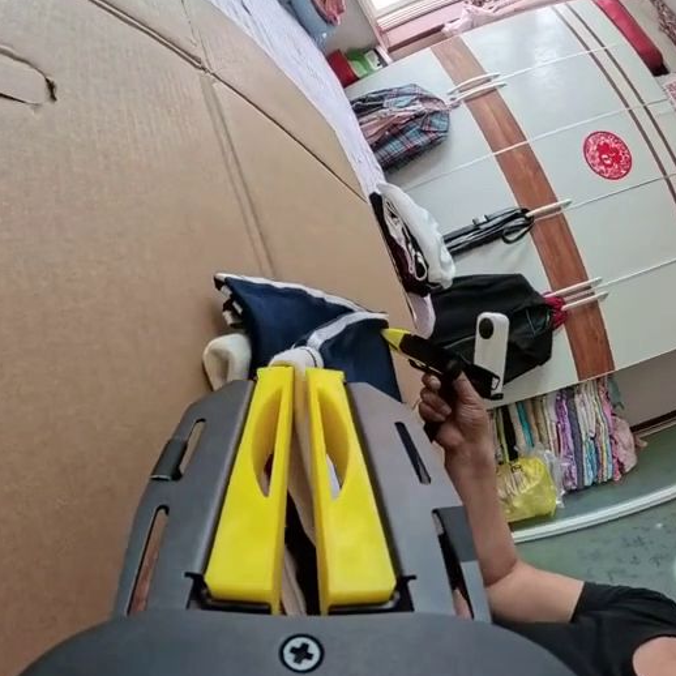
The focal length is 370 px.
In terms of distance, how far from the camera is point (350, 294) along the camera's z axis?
553 mm

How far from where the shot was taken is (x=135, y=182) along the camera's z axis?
0.693ft

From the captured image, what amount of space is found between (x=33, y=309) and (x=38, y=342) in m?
0.015

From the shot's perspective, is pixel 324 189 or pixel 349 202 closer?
pixel 324 189

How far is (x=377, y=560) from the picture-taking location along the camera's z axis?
0.214 feet

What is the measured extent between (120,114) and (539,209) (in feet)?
8.291

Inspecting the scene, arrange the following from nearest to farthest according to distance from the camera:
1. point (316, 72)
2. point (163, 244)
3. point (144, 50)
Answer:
1. point (163, 244)
2. point (144, 50)
3. point (316, 72)

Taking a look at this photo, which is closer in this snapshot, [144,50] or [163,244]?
[163,244]

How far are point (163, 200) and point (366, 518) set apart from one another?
0.817ft

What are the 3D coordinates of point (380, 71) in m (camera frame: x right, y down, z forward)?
(0.388, -2.093, 2.484)

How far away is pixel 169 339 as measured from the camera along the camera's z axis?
200mm

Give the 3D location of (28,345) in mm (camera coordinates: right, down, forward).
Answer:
(-130, 0, 120)

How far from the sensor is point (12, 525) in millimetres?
88

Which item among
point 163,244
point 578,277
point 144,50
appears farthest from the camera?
point 578,277

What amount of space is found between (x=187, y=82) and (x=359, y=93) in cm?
278.4

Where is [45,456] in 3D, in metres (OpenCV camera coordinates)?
(-0.117, 0.046, 0.112)

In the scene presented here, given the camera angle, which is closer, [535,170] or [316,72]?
[316,72]

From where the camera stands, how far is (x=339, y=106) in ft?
4.913

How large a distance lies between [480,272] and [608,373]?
110.2 cm

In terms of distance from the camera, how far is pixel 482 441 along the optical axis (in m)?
0.444

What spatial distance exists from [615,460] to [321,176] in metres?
2.615

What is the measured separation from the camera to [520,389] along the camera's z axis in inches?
88.17

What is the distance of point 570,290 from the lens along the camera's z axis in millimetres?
2100
